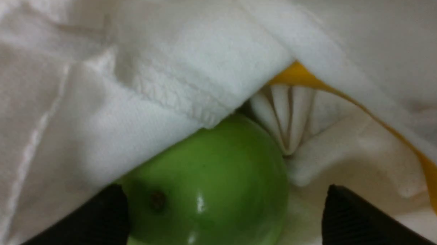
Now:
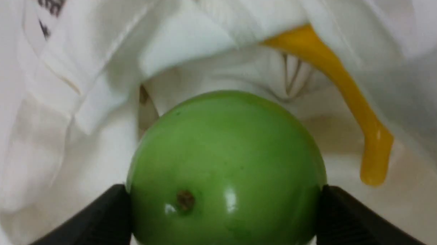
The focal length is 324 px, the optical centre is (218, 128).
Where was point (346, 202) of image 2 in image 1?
on the gripper
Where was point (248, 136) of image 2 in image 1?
moved
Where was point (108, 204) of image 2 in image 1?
on the gripper
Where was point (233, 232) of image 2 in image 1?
moved
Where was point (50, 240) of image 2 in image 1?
on the gripper
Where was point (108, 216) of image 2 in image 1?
on the gripper
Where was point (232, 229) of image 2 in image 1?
moved
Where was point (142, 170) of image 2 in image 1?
moved
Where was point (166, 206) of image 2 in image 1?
moved
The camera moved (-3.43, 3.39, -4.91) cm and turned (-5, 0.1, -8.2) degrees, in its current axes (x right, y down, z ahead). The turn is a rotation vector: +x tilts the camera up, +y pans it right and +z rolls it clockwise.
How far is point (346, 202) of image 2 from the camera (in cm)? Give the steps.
Same point in image 1: it moves with the camera, so can't triangulate
Estimated depth: about 10.0 cm
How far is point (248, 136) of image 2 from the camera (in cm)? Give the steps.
Same point in image 1: it moved, so can't triangulate
Estimated depth: about 10.0 cm
